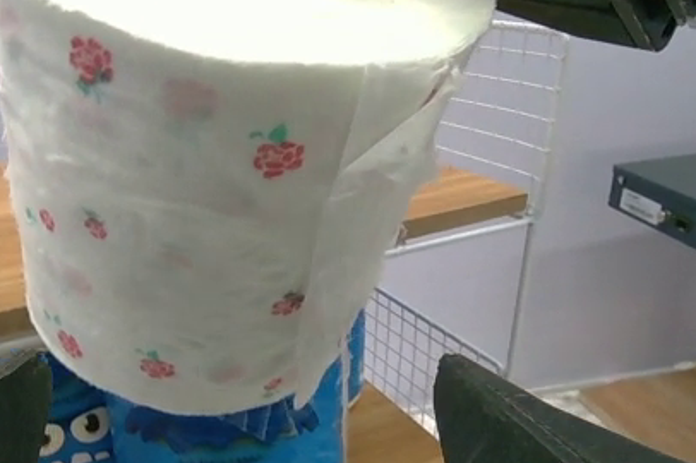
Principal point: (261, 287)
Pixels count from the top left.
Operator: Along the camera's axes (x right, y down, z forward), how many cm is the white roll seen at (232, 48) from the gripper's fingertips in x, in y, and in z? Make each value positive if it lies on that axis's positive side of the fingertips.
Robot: [0.1, -5.8, -3.8]
